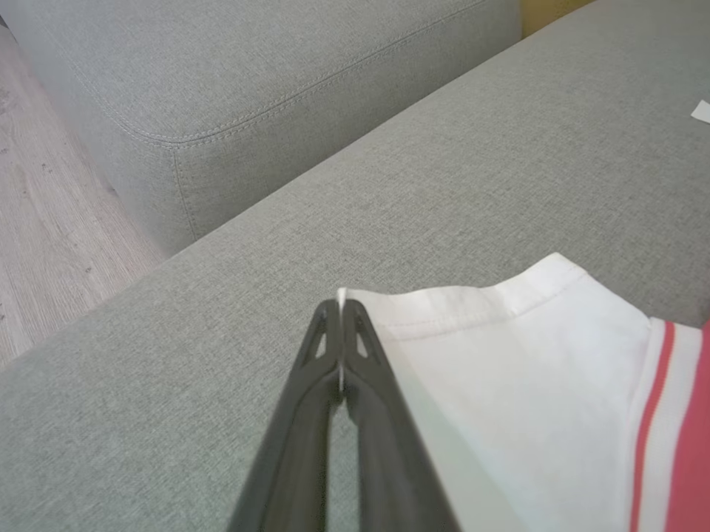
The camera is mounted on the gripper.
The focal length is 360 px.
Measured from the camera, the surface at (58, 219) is 68.3 cm away.
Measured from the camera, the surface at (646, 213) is 19.8 cm away.
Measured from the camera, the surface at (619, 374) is 14.5 cm away.
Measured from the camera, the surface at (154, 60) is 33.9 cm away.
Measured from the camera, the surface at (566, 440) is 13.4 cm away.
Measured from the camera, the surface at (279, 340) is 16.8 cm away.
